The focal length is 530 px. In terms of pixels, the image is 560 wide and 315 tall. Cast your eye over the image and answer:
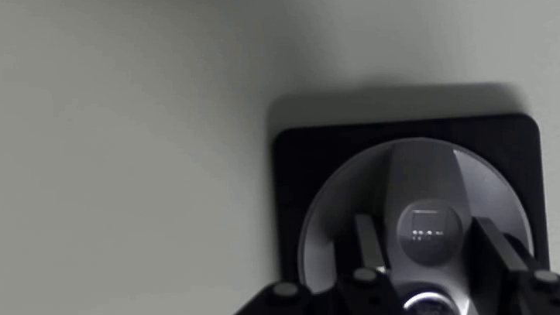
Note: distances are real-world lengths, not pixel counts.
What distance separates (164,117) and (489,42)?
10.8cm

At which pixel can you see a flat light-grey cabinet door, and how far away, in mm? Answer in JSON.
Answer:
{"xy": [63, 140], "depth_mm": 167}

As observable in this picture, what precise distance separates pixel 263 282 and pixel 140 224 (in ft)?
0.138

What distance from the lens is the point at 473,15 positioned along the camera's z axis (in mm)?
173

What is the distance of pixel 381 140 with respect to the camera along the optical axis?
167mm

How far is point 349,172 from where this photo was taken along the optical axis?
166 mm

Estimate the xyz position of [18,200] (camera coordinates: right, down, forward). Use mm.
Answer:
(-78, 13, 165)

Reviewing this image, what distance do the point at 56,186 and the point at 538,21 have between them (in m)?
0.163

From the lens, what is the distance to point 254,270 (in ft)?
0.548

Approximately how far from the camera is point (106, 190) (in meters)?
0.166

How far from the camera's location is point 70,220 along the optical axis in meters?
0.166

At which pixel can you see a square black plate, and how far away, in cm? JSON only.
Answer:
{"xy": [295, 163], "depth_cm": 16.6}

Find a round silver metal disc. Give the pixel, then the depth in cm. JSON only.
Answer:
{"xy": [498, 191], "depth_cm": 16.4}

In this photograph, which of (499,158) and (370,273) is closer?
(370,273)

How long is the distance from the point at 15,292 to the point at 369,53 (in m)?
0.132

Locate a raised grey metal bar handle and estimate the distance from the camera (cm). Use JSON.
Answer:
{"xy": [425, 175], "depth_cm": 16.1}

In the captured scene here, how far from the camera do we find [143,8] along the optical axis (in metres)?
0.169

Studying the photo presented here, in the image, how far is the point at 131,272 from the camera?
0.166 m

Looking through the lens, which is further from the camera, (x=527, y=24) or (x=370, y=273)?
(x=527, y=24)

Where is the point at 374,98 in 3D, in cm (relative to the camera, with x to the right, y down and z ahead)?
(3.1, -1.9, 17.1)
